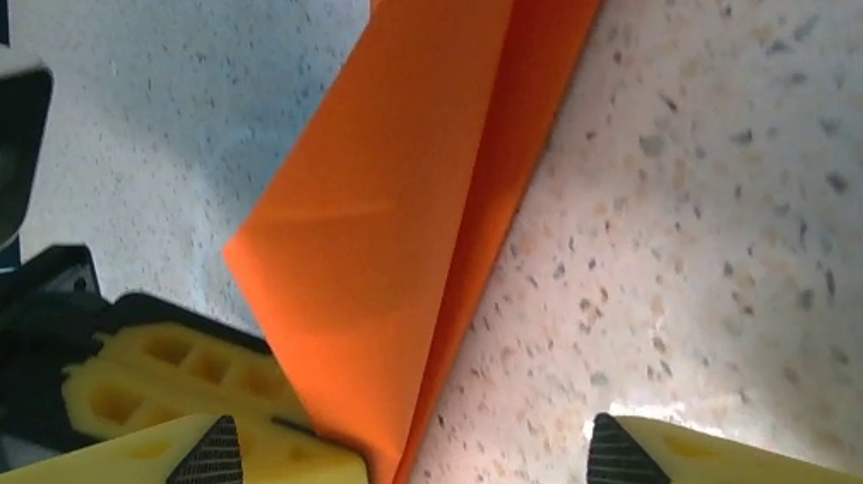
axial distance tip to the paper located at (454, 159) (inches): 1.7
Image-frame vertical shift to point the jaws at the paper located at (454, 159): up
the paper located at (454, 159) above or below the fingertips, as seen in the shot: above
